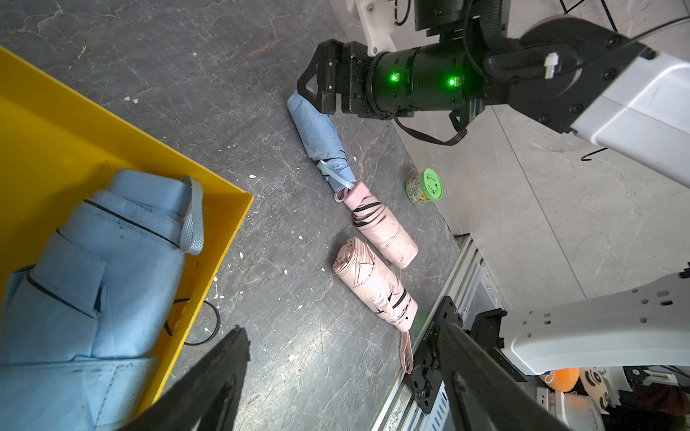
which way sideways does the light blue fabric umbrella at 317,130 need to go in the picture to line up with the gripper? Answer: right
Which lateral side of the fingertips, as seen in the photo, is the pink umbrella at 360,268 on? Answer: right
The light blue fabric umbrella at 317,130 stays where it is. Does the pink umbrella at 360,268 need to move up or down in the image to get there? Answer: up
Suppose the gripper extends 22 centimetres forward. Do the fingertips end up beyond the point level with the light blue fabric umbrella at 317,130? Yes or no? Answer: no
